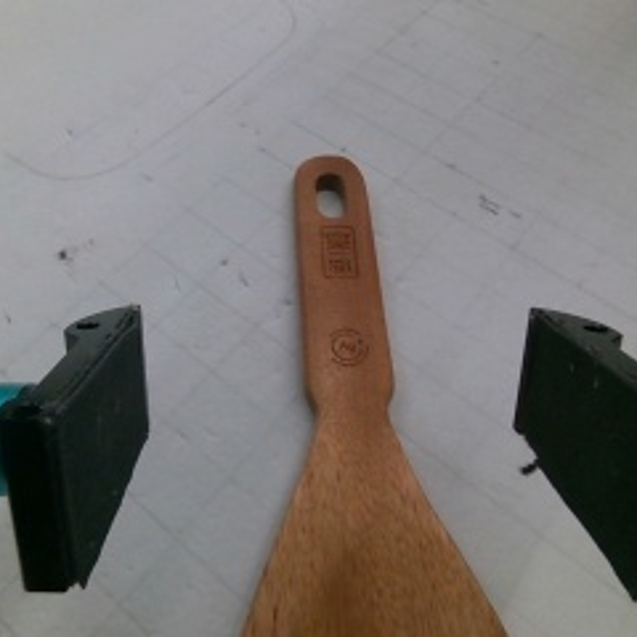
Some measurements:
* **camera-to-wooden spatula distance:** 13.7 centimetres
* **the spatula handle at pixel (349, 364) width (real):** 2.3 centimetres
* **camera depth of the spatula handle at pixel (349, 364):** 16.0 centimetres
